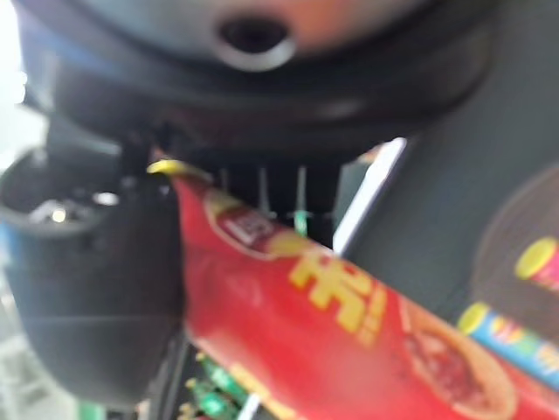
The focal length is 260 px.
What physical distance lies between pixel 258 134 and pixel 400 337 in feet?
0.21

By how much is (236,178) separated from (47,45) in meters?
0.07

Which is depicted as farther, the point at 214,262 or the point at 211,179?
the point at 211,179

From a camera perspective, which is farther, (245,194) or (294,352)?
(245,194)

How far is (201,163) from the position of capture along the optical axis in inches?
3.87

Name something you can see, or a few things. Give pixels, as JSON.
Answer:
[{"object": "red can", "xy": [349, 325]}]

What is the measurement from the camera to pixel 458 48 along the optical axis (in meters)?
0.04

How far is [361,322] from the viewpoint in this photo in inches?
2.75

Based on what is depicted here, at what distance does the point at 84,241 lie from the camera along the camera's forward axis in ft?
0.15

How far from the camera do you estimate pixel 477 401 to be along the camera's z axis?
0.06 m

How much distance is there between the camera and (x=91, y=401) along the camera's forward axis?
60mm

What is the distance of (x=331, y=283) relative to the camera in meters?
0.07

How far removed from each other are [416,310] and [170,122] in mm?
83

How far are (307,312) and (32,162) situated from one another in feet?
0.22

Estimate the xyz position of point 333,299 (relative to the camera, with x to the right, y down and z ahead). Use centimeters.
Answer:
(1.5, 2.2, 7.2)

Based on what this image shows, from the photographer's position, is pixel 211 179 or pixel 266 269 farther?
pixel 211 179

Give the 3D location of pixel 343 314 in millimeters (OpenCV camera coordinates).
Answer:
(17, 25, 70)

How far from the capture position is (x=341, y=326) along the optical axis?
2.68 inches
